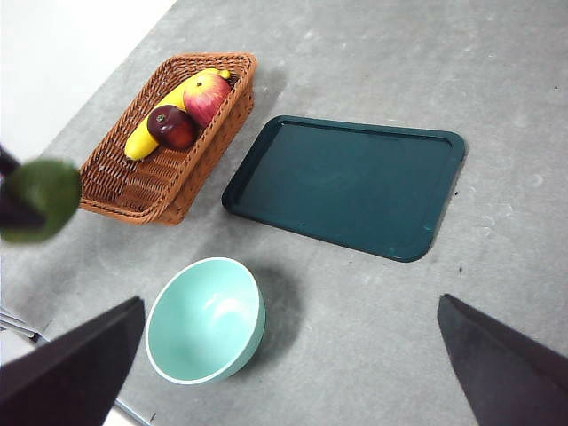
[request] If the gripper were to line up with the avocado at [38, 200], would it shift left or right?
[reply] Left.
[request] Does the TCP fall short of the avocado at [38, 200] after 80 millimeters along its heading?
[reply] Yep.
